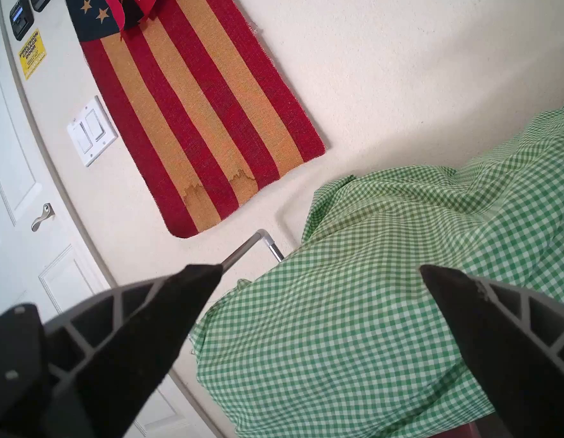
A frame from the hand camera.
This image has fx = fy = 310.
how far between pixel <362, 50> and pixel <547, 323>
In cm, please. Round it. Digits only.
53

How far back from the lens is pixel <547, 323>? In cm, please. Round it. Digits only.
6

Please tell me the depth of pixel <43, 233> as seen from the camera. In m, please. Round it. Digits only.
0.88

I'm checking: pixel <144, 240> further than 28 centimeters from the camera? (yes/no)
Yes.

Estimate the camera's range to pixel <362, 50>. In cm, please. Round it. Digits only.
49

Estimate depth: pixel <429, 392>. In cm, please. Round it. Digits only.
19

